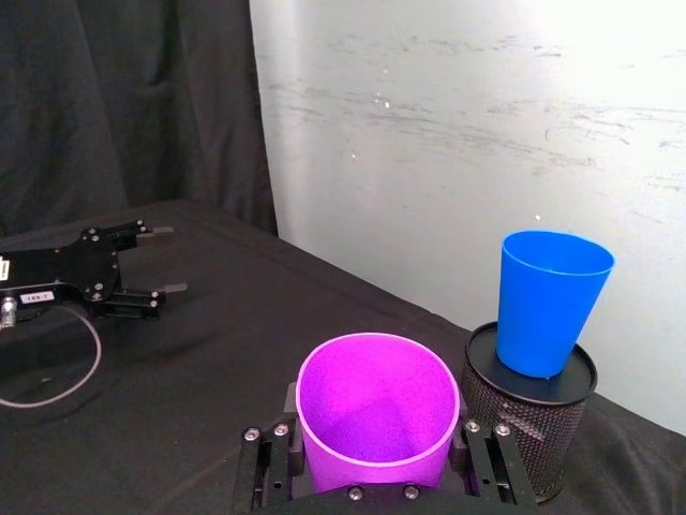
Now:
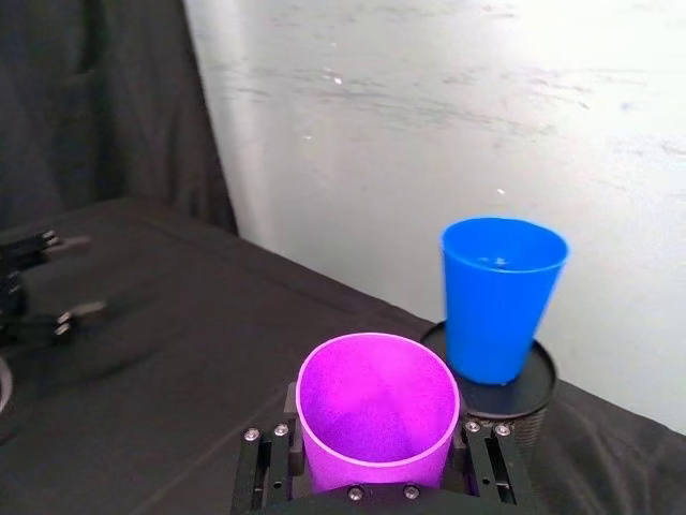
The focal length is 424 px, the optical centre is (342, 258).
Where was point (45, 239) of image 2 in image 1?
[138, 226]
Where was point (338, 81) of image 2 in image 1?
[387, 105]
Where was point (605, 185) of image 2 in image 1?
[641, 216]
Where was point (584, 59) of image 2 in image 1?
[627, 98]
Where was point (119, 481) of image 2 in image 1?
[191, 442]
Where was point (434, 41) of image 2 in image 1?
[483, 74]
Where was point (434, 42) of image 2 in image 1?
[483, 75]
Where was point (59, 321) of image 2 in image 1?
[152, 295]
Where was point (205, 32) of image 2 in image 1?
[264, 54]
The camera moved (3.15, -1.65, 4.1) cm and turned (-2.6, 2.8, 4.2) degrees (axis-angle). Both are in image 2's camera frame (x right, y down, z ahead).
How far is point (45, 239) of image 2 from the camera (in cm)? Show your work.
Same point in image 1: (138, 226)
Lens distortion: small
Without the rotation = (138, 226) rotated by (2.6, -2.8, -4.2) degrees = (108, 222)
Parallax in x = 108 − 45 = 63 px
Pixels from centre = 108 − 342 = -234 px
Depth = (focal length × move right − pixels from centre × move ahead) ÷ parallax = (424 × 3.15 − (-234) × 4.1) ÷ 63 = (1335.6 − (-959.4)) ÷ 63 = 2295 ÷ 63 = 36.4 cm
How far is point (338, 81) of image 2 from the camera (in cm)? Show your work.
Same point in image 1: (387, 105)
Lens distortion: small
Without the rotation = (387, 105) rotated by (2.6, -2.8, -4.2) degrees = (355, 81)
Parallax in x = 355 − 338 = 17 px
Pixels from centre = 355 − 342 = 13 px
Depth = (focal length × move right − pixels from centre × move ahead) ÷ parallax = (424 × 3.15 − 13 × 4.1) ÷ 17 = (1335.6 − 53.3) ÷ 17 = 1282.3 ÷ 17 = 75.4 cm
